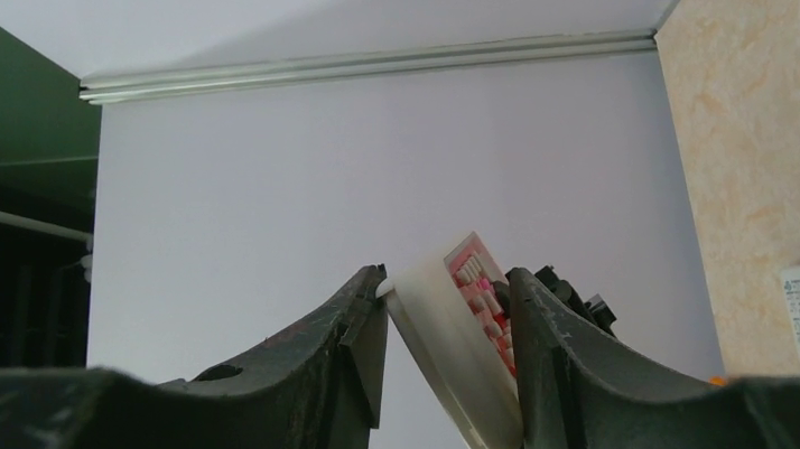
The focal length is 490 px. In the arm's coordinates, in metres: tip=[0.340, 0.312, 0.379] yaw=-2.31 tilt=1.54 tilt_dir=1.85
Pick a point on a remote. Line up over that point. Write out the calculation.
Remote: pixel (453, 368)
Where the gripper would land: (455, 275)
Offset right in the image ≈ 0.006 m
Offset up in the image ≈ 0.038 m (as if seen from straight overhead; perspective puts the point's pixel below the landing spot)
Image right, in the arm's axes = (cos(yaw), sin(yaw)) = (cos(-2.31), sin(-2.31)) = (-0.674, -0.739)
Image up, in the arm's axes = (-sin(yaw), cos(yaw)) = (0.739, -0.674)
Move = offset right × image right + offset up × image up = 0.006 × (-0.674, -0.739) + 0.038 × (0.739, -0.674) = (0.024, -0.030) m
Target = tip + move = (0.340, 0.312) + (0.024, -0.030) = (0.364, 0.282) m
Length of the move = √(0.024² + (-0.030)²) = 0.038 m
Lined up already (within 0.02 m)? 0.038 ≥ 0.02, so no
